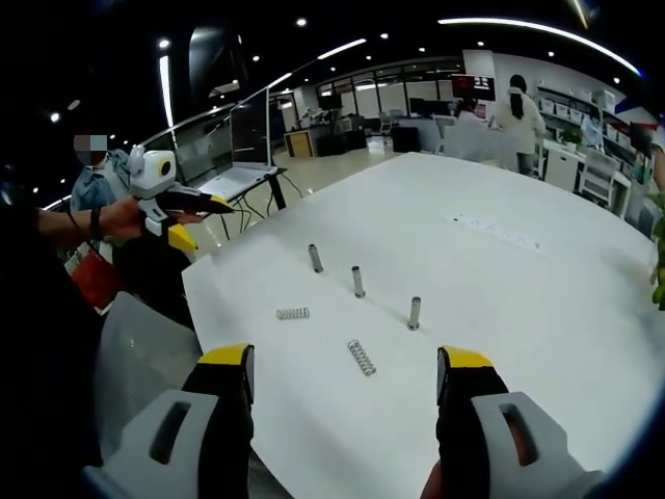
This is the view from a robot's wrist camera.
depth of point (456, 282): 329 millimetres
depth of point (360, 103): 5101 millimetres
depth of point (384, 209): 574 millimetres
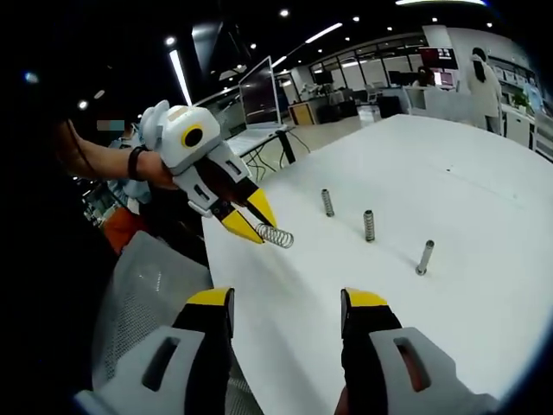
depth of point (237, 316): 240 millimetres
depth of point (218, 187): 226 millimetres
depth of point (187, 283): 291 millimetres
